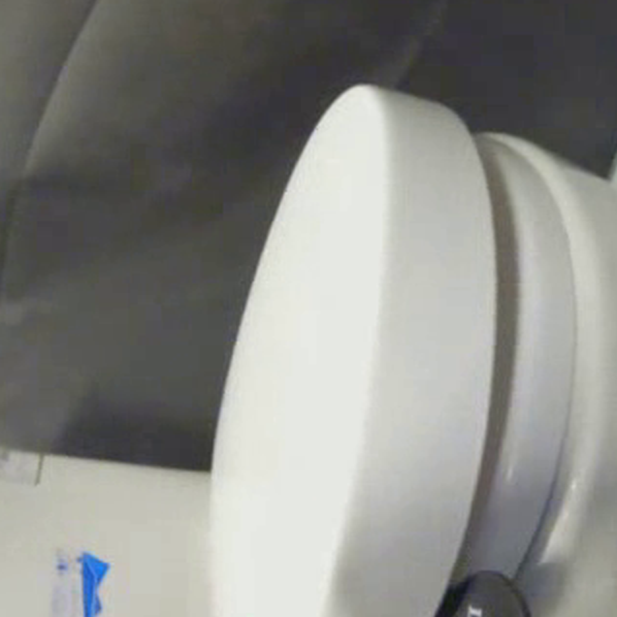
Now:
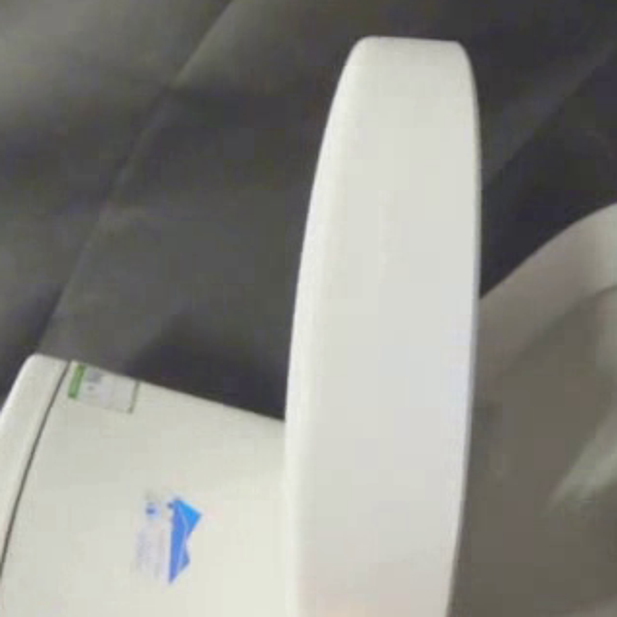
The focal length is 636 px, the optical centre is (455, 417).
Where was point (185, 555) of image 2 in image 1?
[97, 603]
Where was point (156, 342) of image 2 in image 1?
[72, 420]
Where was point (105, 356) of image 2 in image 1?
[26, 439]
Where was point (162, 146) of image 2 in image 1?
[28, 237]
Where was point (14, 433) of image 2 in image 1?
out of view
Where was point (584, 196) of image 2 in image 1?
hidden
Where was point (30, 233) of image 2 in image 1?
out of view
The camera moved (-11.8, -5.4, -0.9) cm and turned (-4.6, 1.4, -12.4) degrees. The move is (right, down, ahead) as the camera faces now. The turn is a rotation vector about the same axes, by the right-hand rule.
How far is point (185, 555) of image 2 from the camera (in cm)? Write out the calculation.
In image 1: (97, 603)
Lens distortion: too large to triangulate
Depth ≈ 45.7 cm
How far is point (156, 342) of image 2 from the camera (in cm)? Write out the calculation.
In image 1: (72, 420)
Lens distortion: too large to triangulate
Depth ≈ 66.6 cm
